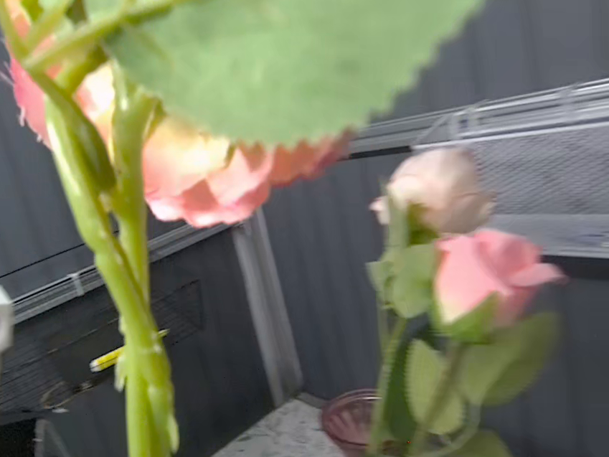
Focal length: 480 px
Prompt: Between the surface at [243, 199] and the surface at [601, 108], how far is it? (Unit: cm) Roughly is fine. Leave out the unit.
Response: 54

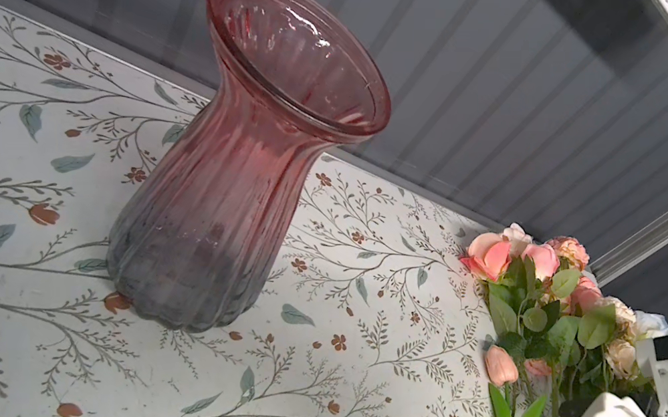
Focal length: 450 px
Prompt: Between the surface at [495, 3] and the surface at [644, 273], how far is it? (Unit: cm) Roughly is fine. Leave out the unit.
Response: 62

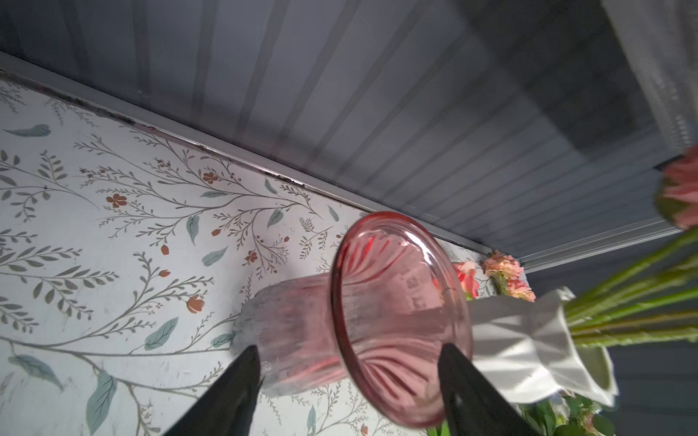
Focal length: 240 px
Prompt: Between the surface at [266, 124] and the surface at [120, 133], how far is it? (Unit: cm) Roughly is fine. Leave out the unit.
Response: 16

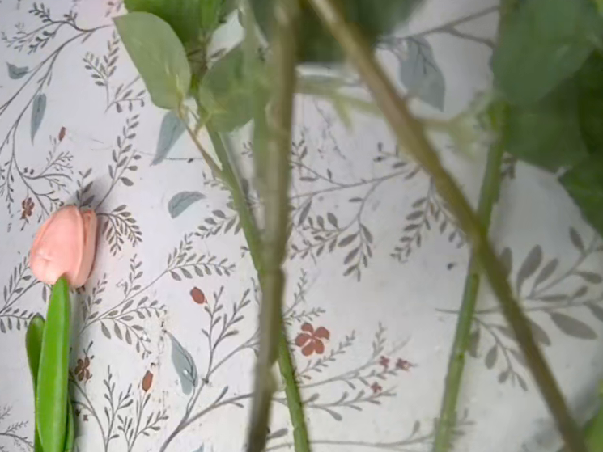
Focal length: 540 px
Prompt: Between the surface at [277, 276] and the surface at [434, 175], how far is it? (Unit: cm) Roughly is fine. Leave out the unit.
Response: 7

